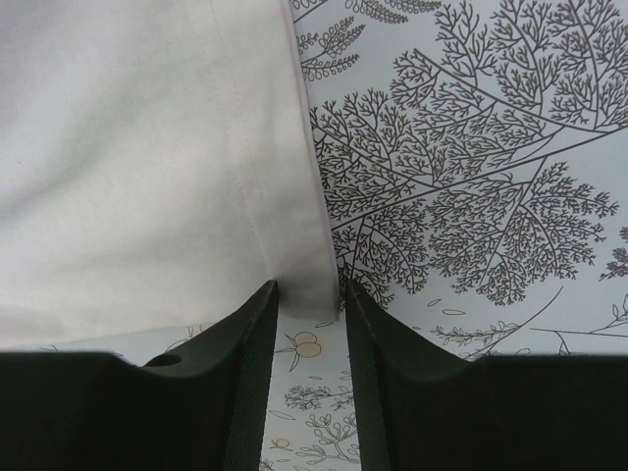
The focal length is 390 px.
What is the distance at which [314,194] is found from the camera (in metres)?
0.132

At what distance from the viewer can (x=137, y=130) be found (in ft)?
0.411

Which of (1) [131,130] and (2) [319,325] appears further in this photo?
(2) [319,325]

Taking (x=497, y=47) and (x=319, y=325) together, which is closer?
(x=497, y=47)

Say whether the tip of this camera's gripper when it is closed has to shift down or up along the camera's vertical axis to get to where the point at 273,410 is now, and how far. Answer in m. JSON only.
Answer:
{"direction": "down", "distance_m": 0.066}

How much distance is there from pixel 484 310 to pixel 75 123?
164 mm

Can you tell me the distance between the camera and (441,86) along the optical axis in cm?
11.5

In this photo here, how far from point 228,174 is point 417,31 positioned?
0.072 meters

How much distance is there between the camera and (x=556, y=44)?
107 millimetres

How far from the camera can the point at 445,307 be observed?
0.154 meters

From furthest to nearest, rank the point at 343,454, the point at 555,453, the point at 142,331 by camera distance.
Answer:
1. the point at 343,454
2. the point at 142,331
3. the point at 555,453

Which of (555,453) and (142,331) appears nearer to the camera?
(555,453)

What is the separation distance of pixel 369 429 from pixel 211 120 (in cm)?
9.9

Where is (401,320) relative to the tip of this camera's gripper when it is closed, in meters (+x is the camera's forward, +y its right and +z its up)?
(0.009, 0.037, -0.014)

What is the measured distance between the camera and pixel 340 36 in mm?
110

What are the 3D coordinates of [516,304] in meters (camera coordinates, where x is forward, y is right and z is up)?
(0.151, 0.080, -0.026)

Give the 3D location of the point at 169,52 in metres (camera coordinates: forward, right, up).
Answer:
(0.114, -0.043, 0.056)

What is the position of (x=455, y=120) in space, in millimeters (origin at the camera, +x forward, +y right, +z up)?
(119, 44, 37)

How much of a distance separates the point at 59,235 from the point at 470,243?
154 mm

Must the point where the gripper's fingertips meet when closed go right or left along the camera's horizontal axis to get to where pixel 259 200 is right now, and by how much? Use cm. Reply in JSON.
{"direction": "left", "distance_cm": 1.8}

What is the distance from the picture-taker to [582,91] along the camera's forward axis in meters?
0.113

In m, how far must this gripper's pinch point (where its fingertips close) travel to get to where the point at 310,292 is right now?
0.004

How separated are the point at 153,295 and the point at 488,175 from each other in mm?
135

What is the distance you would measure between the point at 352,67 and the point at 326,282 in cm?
7.7

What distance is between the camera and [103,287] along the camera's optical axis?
157mm

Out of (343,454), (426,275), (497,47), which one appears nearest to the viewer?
(497,47)

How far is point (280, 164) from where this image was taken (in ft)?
0.420
